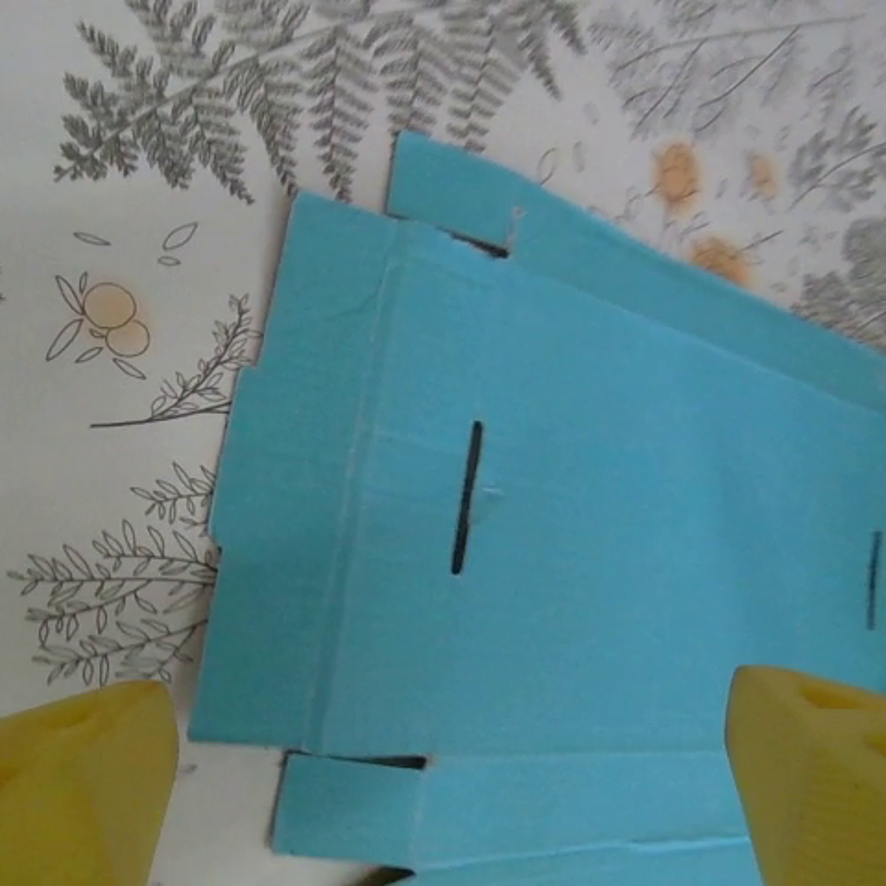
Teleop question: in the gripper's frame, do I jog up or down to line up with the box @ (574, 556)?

In the tool frame, pointing straight at the box @ (574, 556) requires the gripper to move down.

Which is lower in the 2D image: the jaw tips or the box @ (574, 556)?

In the 2D image, the jaw tips appear lower than the box @ (574, 556).

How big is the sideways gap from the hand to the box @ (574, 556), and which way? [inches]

The lateral offset of the box from the gripper fingertips is 1.6 inches right.

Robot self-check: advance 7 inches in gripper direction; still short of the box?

No.

